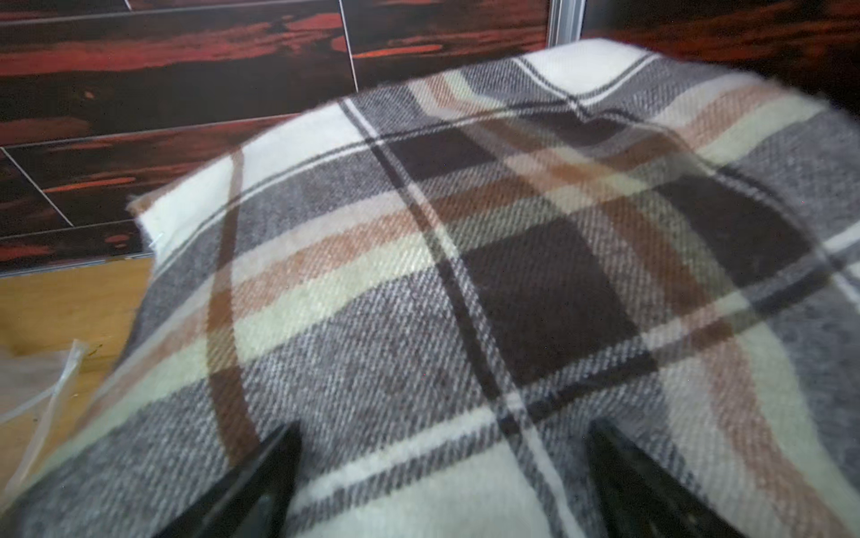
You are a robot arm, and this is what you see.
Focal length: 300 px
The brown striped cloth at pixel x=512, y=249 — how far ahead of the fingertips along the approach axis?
1.8 in
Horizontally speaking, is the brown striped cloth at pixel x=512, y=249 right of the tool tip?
Yes
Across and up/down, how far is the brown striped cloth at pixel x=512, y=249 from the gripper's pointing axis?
Right 1.2 in; up 1.6 in
